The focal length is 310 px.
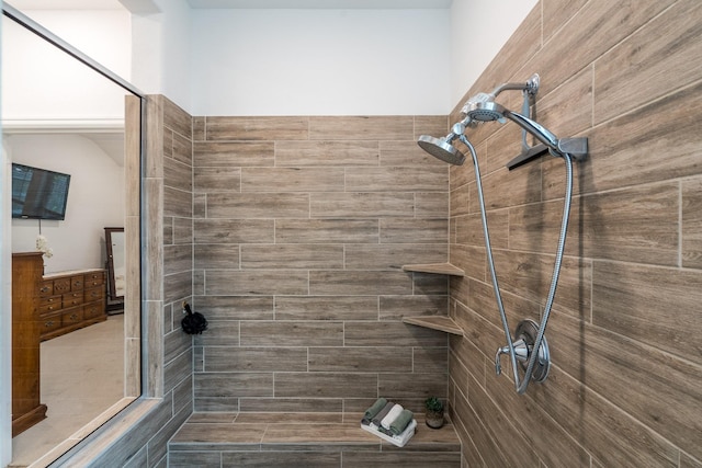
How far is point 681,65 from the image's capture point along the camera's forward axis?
505 millimetres

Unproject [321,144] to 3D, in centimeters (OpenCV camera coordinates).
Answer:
(-17, -52, 178)

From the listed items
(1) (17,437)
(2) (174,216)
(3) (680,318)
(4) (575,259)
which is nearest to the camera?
(3) (680,318)

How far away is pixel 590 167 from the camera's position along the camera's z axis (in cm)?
71

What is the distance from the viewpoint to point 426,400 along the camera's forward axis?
1.76 meters

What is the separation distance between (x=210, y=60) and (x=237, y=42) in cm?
19

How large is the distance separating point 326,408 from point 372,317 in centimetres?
59

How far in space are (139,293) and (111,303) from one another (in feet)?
0.40

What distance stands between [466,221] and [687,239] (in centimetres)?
102

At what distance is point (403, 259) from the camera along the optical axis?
1.80m

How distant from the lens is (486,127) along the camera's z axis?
1.27 m

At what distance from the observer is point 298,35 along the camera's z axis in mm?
1783

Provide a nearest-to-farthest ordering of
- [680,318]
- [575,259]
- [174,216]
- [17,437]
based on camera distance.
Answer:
[680,318] → [575,259] → [17,437] → [174,216]

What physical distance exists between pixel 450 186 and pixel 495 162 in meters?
0.59

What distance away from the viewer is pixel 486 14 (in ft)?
4.21

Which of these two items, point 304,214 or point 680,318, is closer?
point 680,318

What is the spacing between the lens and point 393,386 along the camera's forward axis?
70.3 inches

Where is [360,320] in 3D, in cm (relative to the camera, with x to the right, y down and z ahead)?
(5, 50, 179)

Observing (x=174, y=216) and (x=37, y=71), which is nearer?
(x=37, y=71)

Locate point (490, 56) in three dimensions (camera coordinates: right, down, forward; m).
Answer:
(0.57, -0.72, 1.25)

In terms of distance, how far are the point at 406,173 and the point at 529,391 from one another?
121 centimetres

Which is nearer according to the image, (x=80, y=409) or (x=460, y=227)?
(x=80, y=409)

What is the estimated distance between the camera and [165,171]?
4.95 feet
